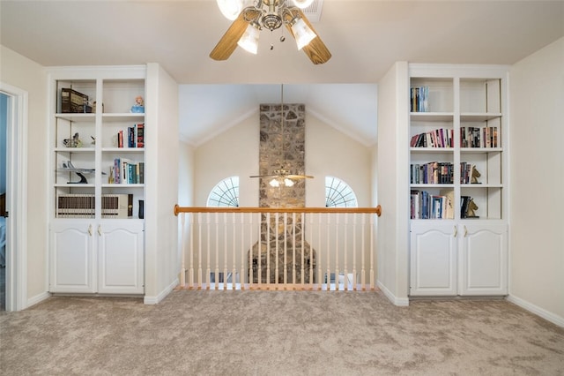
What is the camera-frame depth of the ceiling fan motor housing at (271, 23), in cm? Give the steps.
Edge pixels: (261, 22), (282, 22)
Actual size across the view ~ 10.5 cm
Apparent size = 282 - 261 = 21 px
Focal length ~ 270 px
Distance = focal length * actual size / apparent size = 270 * 10.5 / 21 = 135.0 cm
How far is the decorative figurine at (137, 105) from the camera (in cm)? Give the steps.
Edge pixels: (137, 96), (137, 113)
Actual size across the view ~ 18.0 cm
Apparent size = 113 - 96 = 17 px
Distance = focal length * actual size / apparent size = 270 * 18.0 / 17 = 285.9 cm
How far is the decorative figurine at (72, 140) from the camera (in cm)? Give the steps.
Edge pixels: (62, 143), (82, 143)
Actual size across the view ~ 20.3 cm
Apparent size = 82 - 62 = 20 px
Distance = focal length * actual size / apparent size = 270 * 20.3 / 20 = 274.1 cm
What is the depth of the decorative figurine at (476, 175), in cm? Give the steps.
Edge pixels: (474, 165), (473, 183)
Actual size across the view ~ 18.8 cm
Apparent size = sqrt((474 - 473)**2 + (183 - 165)**2) = 18 px
Distance = focal length * actual size / apparent size = 270 * 18.8 / 18 = 282.0 cm
